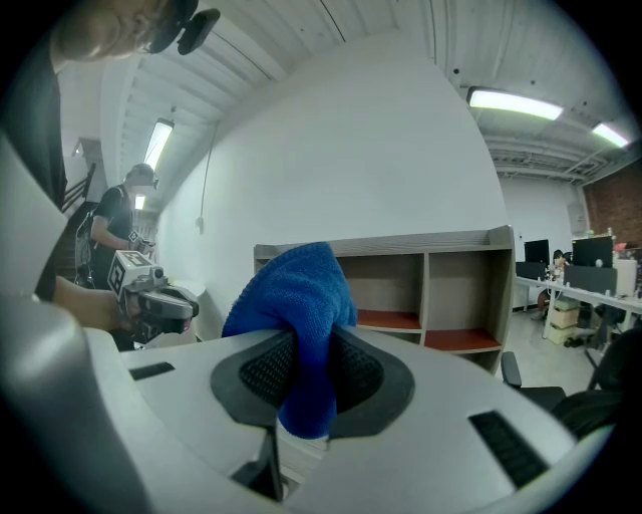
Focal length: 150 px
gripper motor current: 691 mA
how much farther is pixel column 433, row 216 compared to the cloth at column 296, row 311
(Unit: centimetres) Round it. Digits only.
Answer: 34
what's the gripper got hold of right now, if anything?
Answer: a blue cloth
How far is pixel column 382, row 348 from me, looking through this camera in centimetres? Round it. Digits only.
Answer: 6
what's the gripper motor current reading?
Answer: the gripper motor current is 691 mA.
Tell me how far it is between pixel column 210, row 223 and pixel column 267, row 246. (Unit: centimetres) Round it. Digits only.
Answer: 88
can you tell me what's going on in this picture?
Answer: a gripper holds up a fuzzy blue cloth in front of a wooden shelf unit in a white-walled workspace, with people on the left and desks with monitors on the right.
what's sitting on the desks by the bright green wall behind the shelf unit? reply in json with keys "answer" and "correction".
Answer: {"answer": null, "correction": "the wall behind the shelf unit is white, not bright green"}
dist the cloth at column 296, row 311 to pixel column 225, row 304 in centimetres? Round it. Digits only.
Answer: 121
